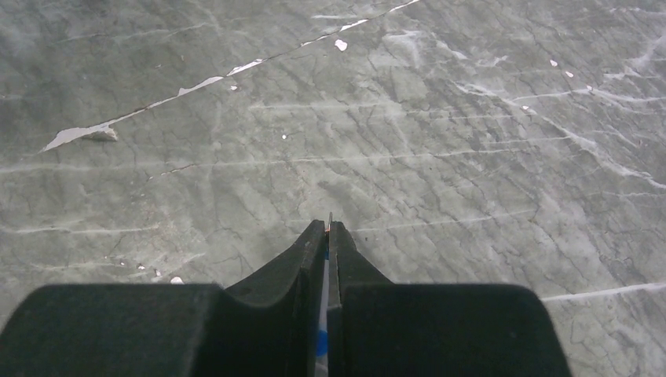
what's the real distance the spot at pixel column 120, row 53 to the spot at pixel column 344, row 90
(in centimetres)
11.5 cm
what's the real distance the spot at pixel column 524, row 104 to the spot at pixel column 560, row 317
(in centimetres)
11.0 cm
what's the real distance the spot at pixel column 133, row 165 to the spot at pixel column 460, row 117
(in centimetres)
16.3 cm
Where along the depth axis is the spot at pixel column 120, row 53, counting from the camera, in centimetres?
17.0 cm
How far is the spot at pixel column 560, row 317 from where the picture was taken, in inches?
6.2 in
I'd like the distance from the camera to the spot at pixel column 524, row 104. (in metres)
0.185 m
